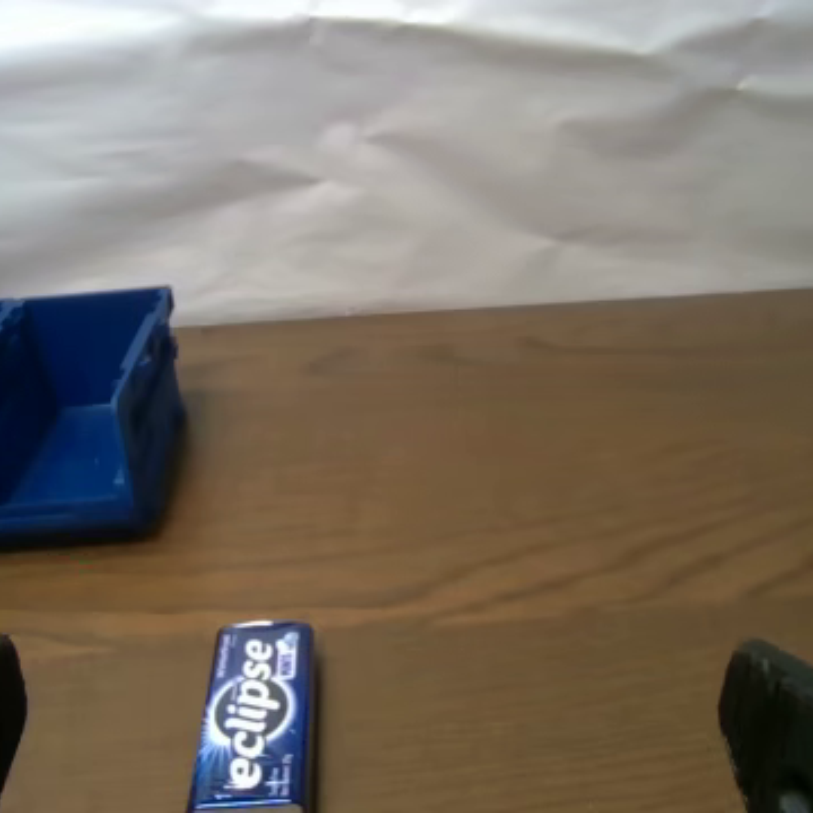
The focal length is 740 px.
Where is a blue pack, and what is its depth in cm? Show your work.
Position in the image: (258, 723)
Endpoints: (203, 715), (314, 717)
Size in pixels = √((314 - 203)² + (717 - 715)²) = 111 px
Actual size ≈ 3.9 cm
Depth = focal length × actual size / size in pixels = 740 × 3.9 / 111 = 26.0 cm
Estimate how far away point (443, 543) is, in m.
0.372
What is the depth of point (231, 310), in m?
0.616
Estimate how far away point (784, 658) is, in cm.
8.8
